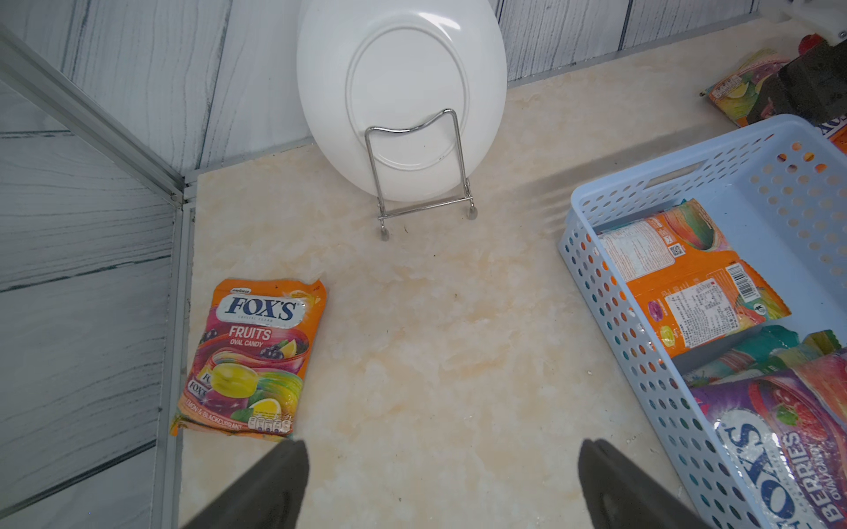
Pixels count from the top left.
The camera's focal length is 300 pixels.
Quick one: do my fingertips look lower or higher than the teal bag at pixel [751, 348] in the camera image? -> lower
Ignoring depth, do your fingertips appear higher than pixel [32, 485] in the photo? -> yes
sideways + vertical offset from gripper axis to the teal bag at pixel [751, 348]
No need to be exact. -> 30 cm right / 9 cm down
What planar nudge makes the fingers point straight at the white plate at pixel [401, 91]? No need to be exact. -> 3 cm left / 11 cm up
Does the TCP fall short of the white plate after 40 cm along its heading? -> no
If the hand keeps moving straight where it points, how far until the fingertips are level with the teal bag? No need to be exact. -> 16 cm
